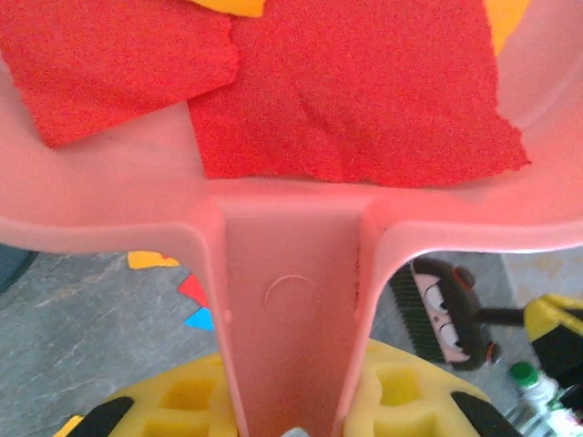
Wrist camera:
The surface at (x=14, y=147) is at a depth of 6.4 centimetres.
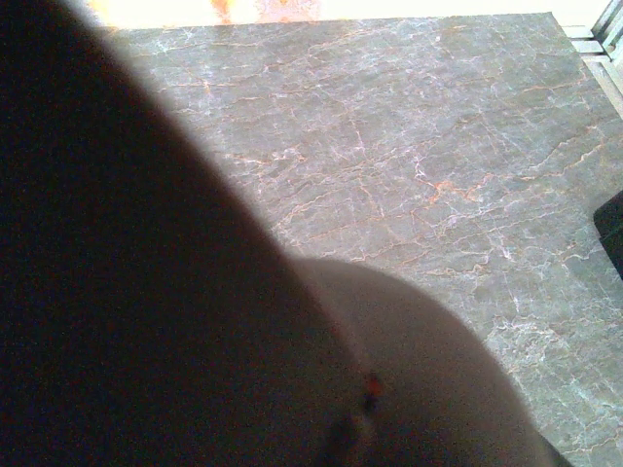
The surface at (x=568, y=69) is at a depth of 42.2 centimetres.
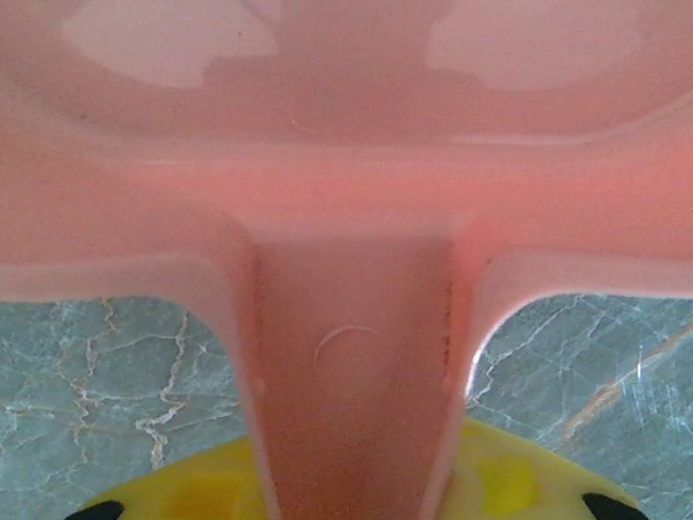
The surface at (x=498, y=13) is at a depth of 7.4 centimetres.
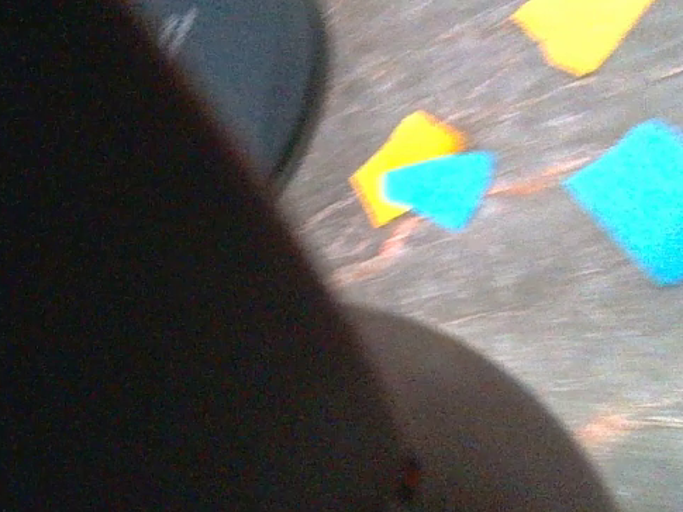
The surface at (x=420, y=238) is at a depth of 25.2 centimetres.
